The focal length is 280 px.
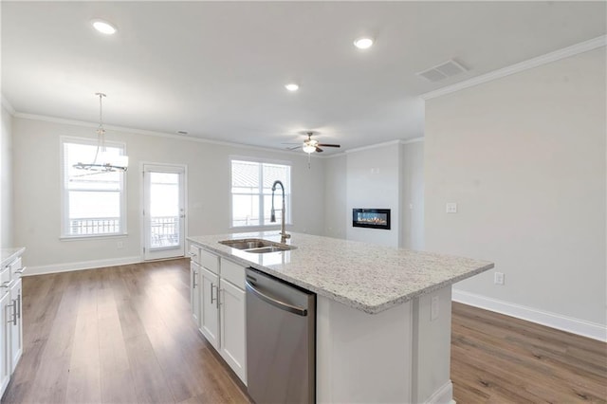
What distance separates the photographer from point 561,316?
2.72 m

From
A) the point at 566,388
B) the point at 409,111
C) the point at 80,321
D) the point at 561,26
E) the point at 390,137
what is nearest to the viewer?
the point at 566,388

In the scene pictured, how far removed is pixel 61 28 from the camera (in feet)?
7.67

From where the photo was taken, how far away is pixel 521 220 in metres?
2.98

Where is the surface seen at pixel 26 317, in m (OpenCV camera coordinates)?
(-2.97, 1.23, 3.00)

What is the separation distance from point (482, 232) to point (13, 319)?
14.1ft

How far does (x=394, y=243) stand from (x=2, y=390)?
21.2 ft

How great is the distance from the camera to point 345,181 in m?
8.19

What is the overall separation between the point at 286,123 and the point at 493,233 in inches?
145

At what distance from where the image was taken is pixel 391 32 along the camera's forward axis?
93.7 inches

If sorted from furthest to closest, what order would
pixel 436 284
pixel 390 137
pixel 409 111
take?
pixel 390 137
pixel 409 111
pixel 436 284

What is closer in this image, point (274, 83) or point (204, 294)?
point (204, 294)

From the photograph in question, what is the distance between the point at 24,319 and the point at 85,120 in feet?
11.7

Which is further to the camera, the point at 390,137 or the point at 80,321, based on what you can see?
the point at 390,137

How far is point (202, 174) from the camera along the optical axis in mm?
6484

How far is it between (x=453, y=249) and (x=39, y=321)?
15.4ft

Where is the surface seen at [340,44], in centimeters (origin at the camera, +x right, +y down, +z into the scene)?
(34, -144, 255)

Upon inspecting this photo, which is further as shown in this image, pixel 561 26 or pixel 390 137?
pixel 390 137

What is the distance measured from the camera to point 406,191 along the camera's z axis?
22.1ft

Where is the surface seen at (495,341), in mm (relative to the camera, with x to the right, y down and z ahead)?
(1698, 1237, 2480)

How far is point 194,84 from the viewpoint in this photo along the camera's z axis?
3471mm

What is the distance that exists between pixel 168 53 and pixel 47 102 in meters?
2.84

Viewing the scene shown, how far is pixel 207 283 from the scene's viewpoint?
2.35m
